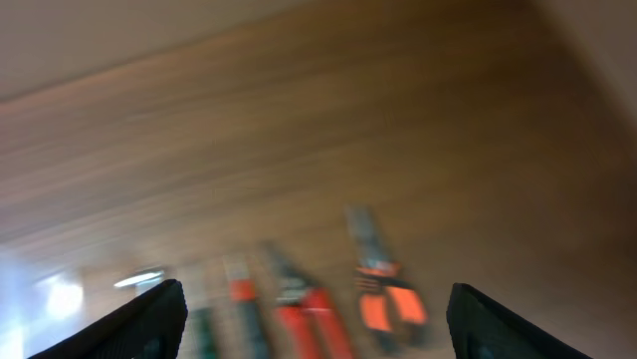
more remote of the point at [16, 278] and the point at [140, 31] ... the point at [140, 31]
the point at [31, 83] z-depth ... 48.5 cm
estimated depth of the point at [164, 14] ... 45.3 cm
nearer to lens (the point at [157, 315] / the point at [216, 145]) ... the point at [157, 315]
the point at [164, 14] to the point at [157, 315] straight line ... 49.1 cm
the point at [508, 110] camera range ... 42.2 cm
